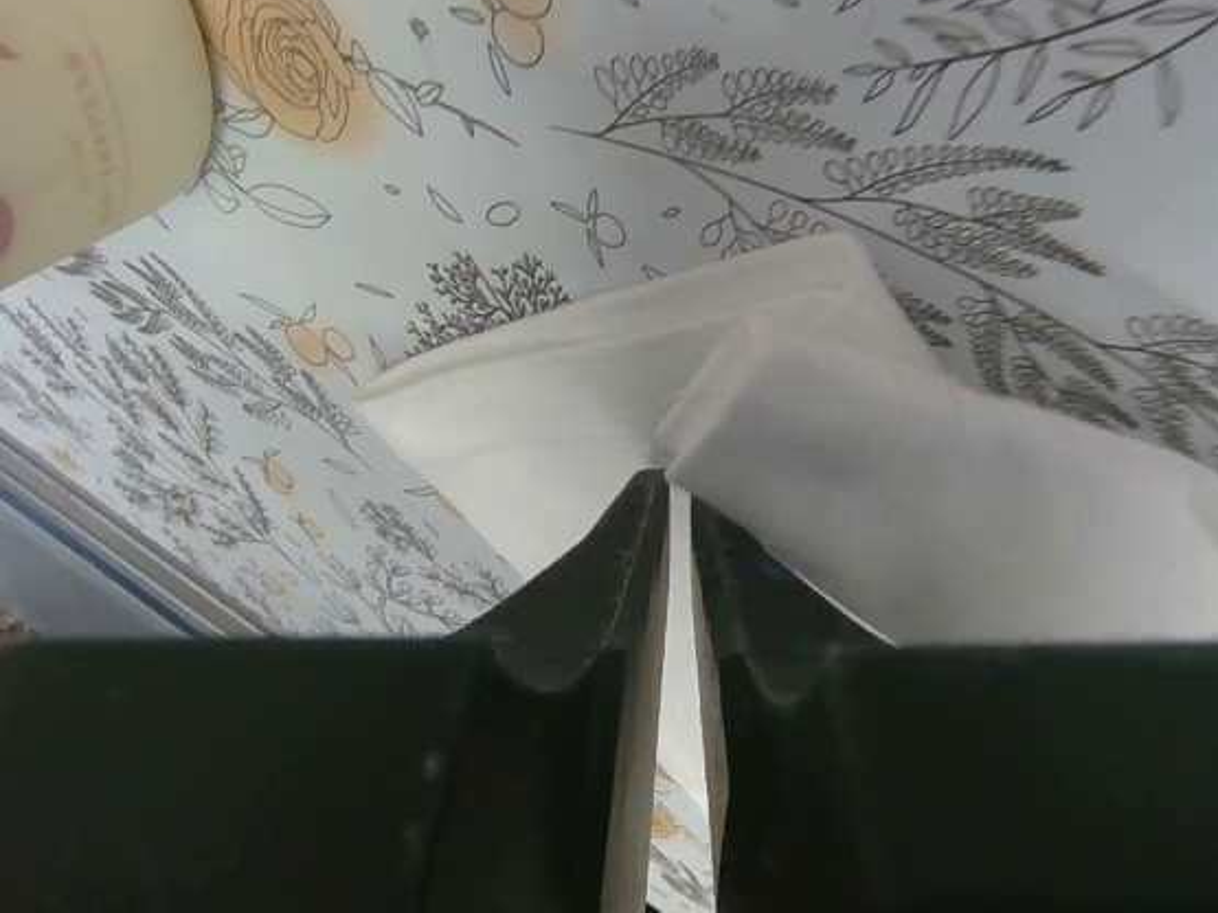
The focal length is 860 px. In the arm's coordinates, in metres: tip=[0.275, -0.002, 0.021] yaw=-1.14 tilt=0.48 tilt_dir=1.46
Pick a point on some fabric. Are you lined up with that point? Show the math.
Fabric: at (953, 512)
Where the gripper would land: (677, 498)
Gap right in the image: about 0.045 m
Gap up in the image: about 0.012 m
Image right, in the arm's axes = (cos(yaw), sin(yaw)) = (cos(-1.14), sin(-1.14)) = (0.418, -0.909)
Image up, in the arm's axes = (-sin(yaw), cos(yaw)) = (0.909, 0.418)
Move = gap right * image right + gap up * image up = 0.045 * (0.418, -0.909) + 0.012 * (0.909, 0.418) = (0.030, -0.036) m
Goal = tip + move = (0.275, -0.002) + (0.030, -0.036) = (0.305, -0.038) m
Distance to move = sqrt(0.030^2 + (-0.036)^2) = 0.047 m
Lined up (within 0.02 m)? 0.047 >= 0.02, so no
